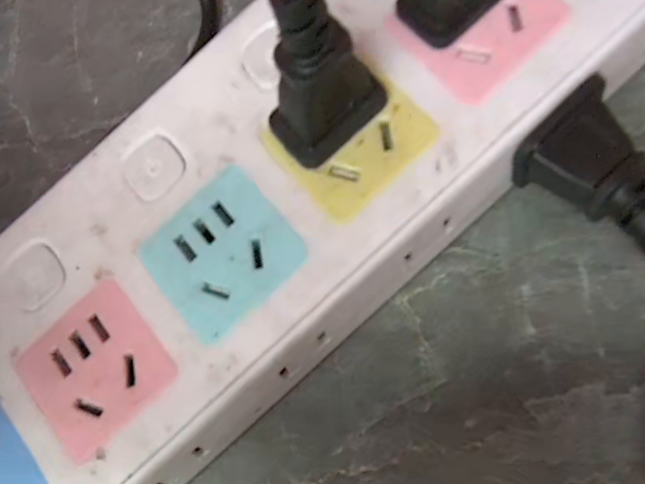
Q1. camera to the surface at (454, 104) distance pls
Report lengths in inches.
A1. 6.9 inches.

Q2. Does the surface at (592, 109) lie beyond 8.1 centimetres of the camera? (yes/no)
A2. Yes.

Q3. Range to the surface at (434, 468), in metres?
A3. 0.171 metres.

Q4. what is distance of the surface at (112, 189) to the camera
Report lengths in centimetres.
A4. 18.4 centimetres.

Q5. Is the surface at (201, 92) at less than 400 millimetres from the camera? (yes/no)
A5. Yes.

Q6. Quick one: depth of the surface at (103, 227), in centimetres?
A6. 18.1 centimetres.

